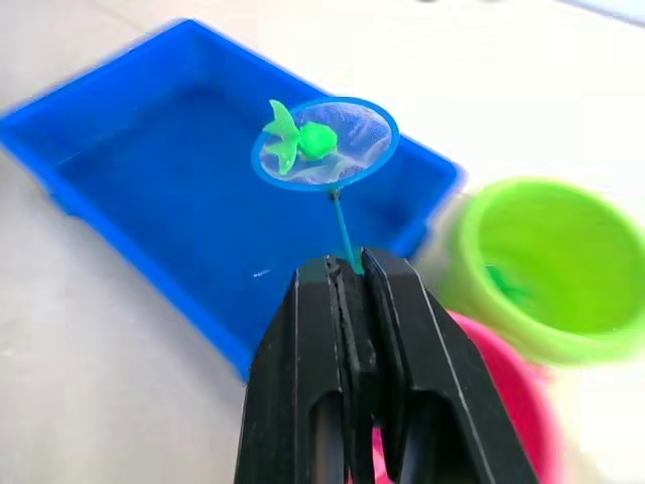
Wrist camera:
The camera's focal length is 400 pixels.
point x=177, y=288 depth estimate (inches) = 9.3
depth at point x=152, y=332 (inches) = 10.3
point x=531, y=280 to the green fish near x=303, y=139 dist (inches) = 7.2
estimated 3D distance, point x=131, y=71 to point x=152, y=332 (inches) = 8.9
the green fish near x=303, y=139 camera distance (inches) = 7.7
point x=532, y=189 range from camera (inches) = 9.2
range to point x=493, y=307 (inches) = 7.8
